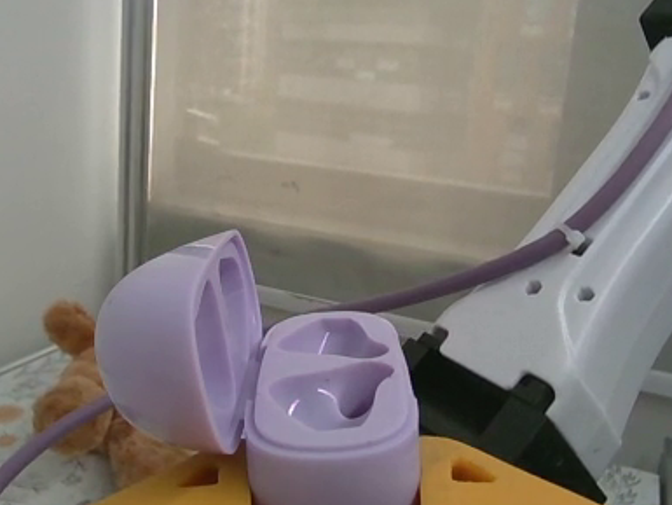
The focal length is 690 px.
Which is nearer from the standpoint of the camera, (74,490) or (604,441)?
(604,441)

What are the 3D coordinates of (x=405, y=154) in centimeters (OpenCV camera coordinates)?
(9.0, -12.6, 88.2)

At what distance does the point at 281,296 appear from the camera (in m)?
0.99

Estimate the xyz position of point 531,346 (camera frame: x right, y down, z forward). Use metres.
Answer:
(0.064, 0.031, 0.229)

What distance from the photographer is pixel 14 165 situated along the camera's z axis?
2.726 ft

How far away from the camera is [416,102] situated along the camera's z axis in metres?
0.86

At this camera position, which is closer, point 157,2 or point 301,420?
point 301,420

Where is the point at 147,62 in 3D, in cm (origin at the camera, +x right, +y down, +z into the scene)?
(-26.4, -26.6, 94.6)

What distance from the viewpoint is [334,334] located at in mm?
94

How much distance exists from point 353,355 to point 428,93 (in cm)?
79.8

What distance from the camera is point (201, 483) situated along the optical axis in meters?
0.08

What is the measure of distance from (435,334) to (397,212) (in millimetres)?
650

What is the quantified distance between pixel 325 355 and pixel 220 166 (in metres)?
0.93

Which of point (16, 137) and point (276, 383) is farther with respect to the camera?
point (16, 137)

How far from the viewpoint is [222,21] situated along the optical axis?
3.075 feet

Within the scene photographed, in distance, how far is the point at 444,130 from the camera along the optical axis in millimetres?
856

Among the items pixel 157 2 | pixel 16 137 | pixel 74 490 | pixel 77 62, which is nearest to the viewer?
pixel 74 490

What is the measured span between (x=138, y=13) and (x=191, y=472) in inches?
37.09

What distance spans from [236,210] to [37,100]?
305 mm

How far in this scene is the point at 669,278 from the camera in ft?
0.80

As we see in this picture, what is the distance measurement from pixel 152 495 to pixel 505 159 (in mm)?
803

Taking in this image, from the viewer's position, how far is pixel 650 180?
24.6cm

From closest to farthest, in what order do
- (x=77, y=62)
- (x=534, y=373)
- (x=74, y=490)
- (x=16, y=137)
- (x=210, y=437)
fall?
(x=210, y=437) → (x=534, y=373) → (x=74, y=490) → (x=16, y=137) → (x=77, y=62)
